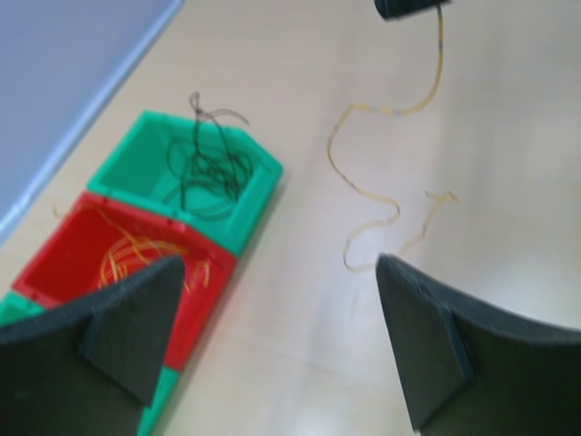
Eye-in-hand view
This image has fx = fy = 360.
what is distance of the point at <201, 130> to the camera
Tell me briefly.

Looks like 0.402m.

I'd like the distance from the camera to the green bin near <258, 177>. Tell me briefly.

It's roughly 0.395m from the lens.

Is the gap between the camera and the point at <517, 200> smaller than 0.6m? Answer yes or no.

Yes

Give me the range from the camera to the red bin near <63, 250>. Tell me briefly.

That's 0.372m.

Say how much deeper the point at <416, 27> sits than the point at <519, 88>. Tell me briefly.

Estimated 0.090m.

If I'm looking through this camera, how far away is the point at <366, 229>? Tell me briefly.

That's 0.388m.

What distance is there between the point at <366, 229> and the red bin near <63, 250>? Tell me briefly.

Close to 0.324m.

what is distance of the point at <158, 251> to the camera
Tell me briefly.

0.416m, roughly.

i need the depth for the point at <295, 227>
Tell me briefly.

I'd say 0.406m.

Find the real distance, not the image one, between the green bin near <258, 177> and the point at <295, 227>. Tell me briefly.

Estimated: 0.069m.

